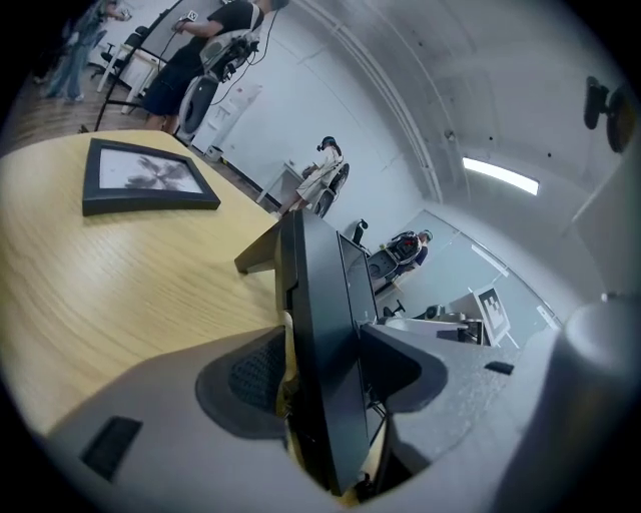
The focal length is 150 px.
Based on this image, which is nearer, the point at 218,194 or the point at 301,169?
the point at 218,194

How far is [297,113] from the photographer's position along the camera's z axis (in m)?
1.901

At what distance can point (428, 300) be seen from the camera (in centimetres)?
225.1

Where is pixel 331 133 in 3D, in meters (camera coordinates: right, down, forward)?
(0.157, -2.072, 2.198)

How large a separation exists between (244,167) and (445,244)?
3.931 meters

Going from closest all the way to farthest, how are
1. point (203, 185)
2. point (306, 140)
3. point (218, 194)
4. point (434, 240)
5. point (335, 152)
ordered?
point (203, 185)
point (218, 194)
point (335, 152)
point (306, 140)
point (434, 240)

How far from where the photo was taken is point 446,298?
205.6cm

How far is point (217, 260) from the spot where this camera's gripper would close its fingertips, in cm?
12.9

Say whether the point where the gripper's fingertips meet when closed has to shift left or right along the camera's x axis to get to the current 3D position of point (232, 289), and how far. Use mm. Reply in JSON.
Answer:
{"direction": "left", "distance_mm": 95}

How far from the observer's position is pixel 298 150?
2.252 m

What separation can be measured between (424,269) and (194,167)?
324.4 centimetres

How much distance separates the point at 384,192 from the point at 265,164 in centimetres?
243.6

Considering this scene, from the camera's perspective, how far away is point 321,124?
2.082 meters

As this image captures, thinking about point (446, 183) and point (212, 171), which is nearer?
point (212, 171)

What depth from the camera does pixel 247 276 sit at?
0.524 ft

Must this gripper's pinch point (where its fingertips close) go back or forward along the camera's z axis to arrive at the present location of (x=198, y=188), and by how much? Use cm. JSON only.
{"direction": "forward", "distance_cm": 5.0}

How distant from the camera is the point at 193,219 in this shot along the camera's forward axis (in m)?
0.141

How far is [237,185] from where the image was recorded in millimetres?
1964

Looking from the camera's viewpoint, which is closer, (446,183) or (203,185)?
(203,185)

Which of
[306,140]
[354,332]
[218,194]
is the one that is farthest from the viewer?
[306,140]

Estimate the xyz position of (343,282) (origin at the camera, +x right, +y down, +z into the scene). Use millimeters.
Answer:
(14, 18, 99)

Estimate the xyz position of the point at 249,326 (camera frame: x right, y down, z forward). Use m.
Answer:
(-0.065, 0.065, 0.122)

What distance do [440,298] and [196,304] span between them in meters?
3.000

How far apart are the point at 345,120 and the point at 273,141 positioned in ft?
4.179

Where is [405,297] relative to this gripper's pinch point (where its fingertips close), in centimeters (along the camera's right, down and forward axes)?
(153.6, 74.2, 244.2)

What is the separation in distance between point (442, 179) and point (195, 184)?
13.860 feet

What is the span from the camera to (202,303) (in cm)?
10.1
